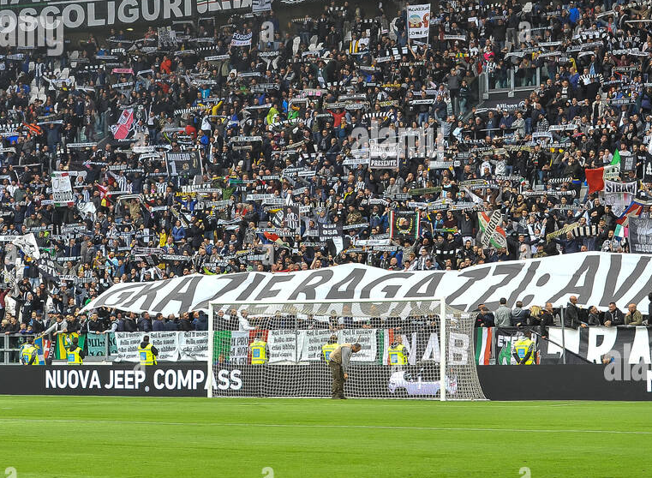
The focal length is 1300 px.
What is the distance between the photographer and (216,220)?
3626 centimetres

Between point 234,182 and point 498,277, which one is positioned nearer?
point 498,277

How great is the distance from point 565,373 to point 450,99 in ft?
43.4

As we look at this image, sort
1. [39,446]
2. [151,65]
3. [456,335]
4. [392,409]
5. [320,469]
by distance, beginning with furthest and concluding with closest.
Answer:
[151,65] → [456,335] → [392,409] → [39,446] → [320,469]

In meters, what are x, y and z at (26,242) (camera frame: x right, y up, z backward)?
(-8.46, -0.10, -37.37)

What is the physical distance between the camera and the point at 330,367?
93.6 feet

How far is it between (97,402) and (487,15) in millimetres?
18136

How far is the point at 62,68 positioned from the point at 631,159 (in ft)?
72.5

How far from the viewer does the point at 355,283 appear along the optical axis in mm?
29968

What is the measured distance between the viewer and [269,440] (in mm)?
15155

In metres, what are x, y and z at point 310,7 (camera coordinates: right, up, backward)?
(-0.53, 7.83, -43.68)

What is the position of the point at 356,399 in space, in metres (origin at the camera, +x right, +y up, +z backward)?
(0.64, -3.32, -27.06)

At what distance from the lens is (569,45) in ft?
116

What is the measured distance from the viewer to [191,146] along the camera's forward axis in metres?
38.9

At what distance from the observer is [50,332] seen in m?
33.1

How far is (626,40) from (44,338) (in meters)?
16.8

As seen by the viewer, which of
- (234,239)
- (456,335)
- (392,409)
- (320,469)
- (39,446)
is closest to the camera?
(320,469)

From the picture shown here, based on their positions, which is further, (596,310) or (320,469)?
(596,310)

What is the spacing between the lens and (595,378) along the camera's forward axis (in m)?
24.3

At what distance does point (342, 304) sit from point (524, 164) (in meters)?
6.56

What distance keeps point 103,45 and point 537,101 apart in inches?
760

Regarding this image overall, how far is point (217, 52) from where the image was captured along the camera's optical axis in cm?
4270
